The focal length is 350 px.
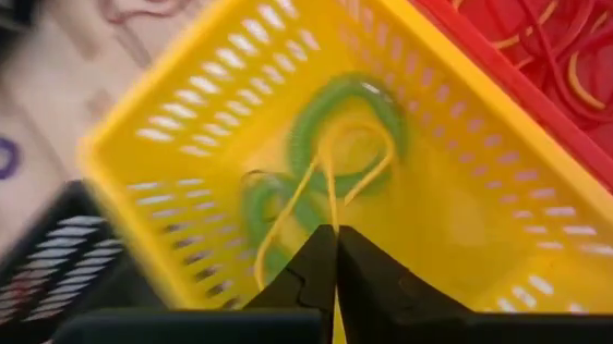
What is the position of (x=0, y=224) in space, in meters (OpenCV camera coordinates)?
(-0.338, 0.059, 0.385)

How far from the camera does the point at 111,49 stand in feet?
1.19

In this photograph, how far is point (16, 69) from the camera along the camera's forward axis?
1.285ft

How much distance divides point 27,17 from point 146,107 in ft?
1.28

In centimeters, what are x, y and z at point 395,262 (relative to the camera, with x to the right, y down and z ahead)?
(2.0, 2.0, 7.9)

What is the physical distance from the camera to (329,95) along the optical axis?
0.508 feet

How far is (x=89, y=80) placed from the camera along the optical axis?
36.6cm

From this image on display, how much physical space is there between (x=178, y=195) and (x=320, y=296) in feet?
0.32

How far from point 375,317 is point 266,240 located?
0.325ft

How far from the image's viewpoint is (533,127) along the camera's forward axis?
91 millimetres

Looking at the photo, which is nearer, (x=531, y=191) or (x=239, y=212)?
(x=531, y=191)

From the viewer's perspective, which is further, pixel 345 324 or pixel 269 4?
pixel 269 4

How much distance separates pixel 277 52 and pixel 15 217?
0.40 meters

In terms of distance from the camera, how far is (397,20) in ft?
0.34

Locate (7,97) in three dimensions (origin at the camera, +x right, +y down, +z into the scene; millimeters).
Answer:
(-335, -83, 393)

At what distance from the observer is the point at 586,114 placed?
13.2 centimetres

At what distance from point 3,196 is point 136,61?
8.57 inches

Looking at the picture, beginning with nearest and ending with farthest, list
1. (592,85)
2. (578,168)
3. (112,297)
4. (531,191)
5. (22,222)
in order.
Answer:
(578,168), (531,191), (592,85), (112,297), (22,222)

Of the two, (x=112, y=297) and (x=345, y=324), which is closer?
(x=345, y=324)

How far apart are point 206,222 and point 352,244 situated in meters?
0.08

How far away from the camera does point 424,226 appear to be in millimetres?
144

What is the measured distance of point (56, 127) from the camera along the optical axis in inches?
14.71

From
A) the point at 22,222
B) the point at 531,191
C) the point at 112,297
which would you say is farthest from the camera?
the point at 22,222
